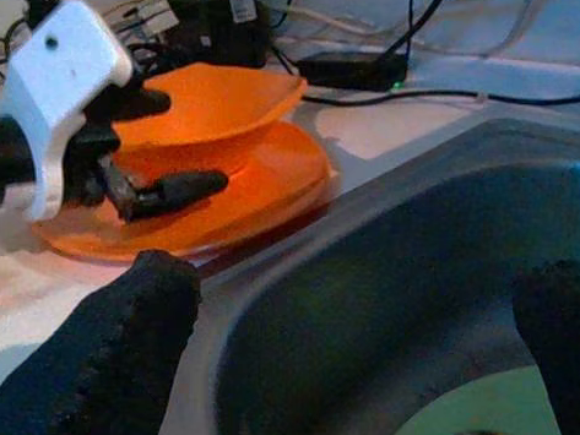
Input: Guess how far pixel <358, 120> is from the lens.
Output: 50 cm
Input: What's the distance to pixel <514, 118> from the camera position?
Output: 45 cm
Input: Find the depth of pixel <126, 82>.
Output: 25 cm
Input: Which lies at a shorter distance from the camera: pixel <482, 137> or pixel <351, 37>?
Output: pixel <482, 137>
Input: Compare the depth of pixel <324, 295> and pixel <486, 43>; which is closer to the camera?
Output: pixel <324, 295>
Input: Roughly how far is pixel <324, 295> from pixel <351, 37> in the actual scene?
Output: 42 cm
